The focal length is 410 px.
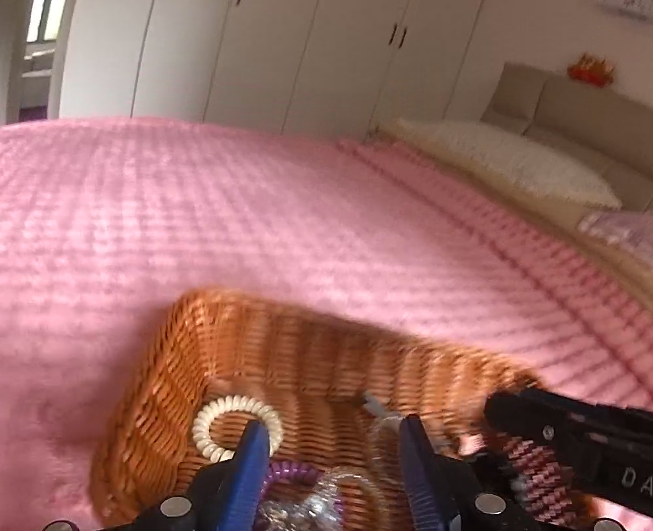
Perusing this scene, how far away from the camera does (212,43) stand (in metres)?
1.615

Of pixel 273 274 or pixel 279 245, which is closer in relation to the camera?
pixel 273 274

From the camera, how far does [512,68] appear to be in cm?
159.5

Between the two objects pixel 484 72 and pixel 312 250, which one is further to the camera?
pixel 484 72

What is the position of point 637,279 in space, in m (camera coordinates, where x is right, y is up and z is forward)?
(0.645, -0.001, 0.663)

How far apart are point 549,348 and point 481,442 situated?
10.32 inches

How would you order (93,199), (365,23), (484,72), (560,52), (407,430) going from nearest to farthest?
(407,430) < (93,199) < (560,52) < (365,23) < (484,72)

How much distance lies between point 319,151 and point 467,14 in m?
1.675

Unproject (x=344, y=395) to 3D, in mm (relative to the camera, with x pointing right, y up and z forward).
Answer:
(13, -95, 286)

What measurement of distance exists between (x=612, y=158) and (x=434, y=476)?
5.220 feet

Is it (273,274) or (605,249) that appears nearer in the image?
(273,274)

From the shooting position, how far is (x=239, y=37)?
165.0cm

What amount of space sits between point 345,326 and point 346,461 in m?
0.096

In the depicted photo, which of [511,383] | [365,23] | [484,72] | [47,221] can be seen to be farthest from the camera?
[484,72]

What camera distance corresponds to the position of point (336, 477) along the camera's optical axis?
204mm

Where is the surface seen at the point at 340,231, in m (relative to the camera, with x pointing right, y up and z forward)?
(0.021, 0.051, 0.606)

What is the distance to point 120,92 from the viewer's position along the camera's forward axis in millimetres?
1548

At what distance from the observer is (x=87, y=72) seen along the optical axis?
1425 mm

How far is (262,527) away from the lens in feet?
0.565

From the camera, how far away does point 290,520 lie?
171mm

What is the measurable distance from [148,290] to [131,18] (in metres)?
1.684

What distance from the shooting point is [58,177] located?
0.552m

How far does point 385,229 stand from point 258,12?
5.045 ft
